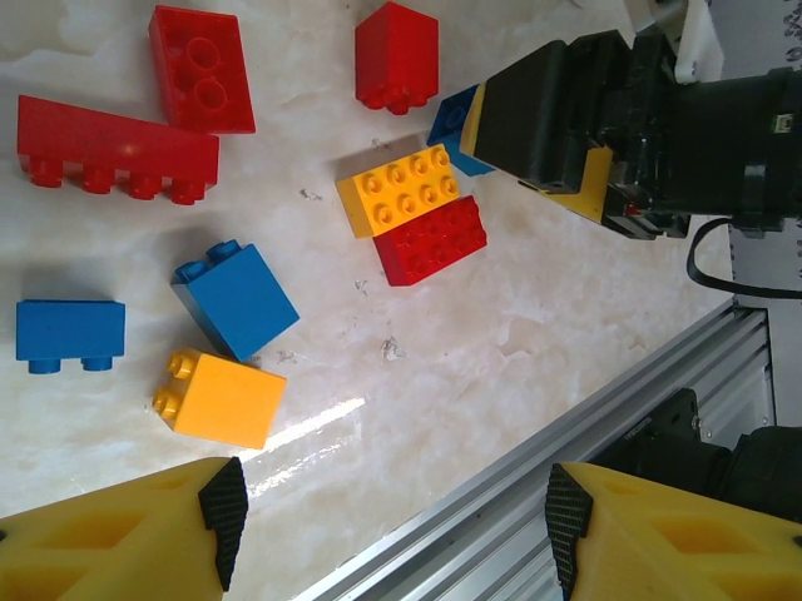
Question: Imagine a barrier running down the left edge of the frame. Which would be nearer to it sideways, the yellow lego near (385,197) or the blue lego near (57,331)?
A: the yellow lego
B: the blue lego
Answer: B: the blue lego

Question: Would rotating the camera to the right push the blue lego near (57,331) further from the centre of view?
A: yes
B: no
Answer: A: yes

Question: Seen from the camera, is the motion left or right when the hand shifts sideways from where the yellow lego near (385,197) is to where the red lego near (102,149) is?
A: right
B: left
Answer: B: left

Question: After a horizontal flip (left swapped with right), which half of the image would the red lego near (102,149) be in, right or left?
A: right
B: left
Answer: A: right

Question: If both were the same real size, which would look bigger in the photo: the yellow lego near (385,197) or the blue lego near (57,331)?
A: the blue lego
B: the yellow lego
Answer: A: the blue lego

